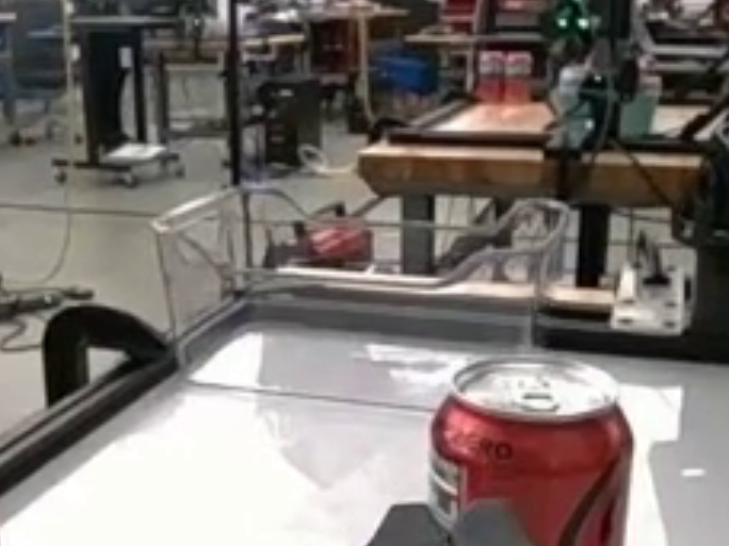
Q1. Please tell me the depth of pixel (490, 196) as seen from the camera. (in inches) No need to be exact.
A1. About 68 inches

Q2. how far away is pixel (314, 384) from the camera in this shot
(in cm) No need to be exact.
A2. About 69 centimeters

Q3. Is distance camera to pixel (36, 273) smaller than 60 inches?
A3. No

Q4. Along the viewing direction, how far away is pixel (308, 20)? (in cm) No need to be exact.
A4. About 476 centimeters

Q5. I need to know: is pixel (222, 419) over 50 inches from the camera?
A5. No

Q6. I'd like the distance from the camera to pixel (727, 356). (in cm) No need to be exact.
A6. About 74 centimeters

